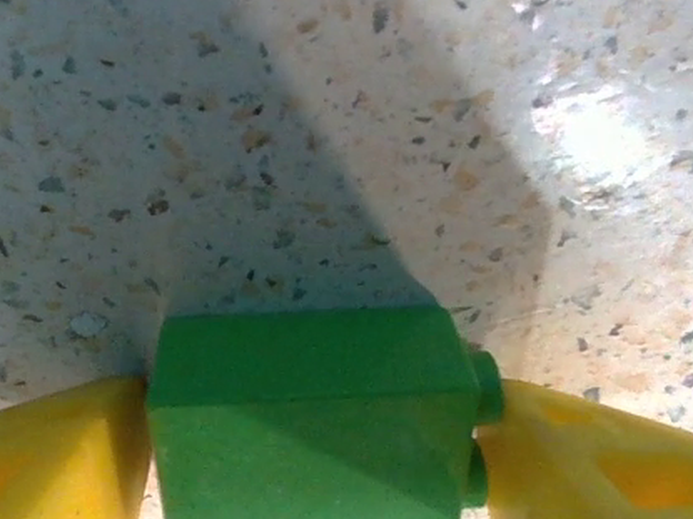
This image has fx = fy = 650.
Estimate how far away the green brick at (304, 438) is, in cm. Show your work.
Actual span ≈ 3.8 cm
Endpoints: (154, 447), (471, 429)
Apparent span = √((471 - 154)² + (447 - 429)²) = 318 px
Distance from the camera = focal length × actual span / apparent span = 650 × 3.8 / 318 = 7.8 cm
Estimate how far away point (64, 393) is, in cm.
8.2
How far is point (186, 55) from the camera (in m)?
0.071
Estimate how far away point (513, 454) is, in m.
0.078
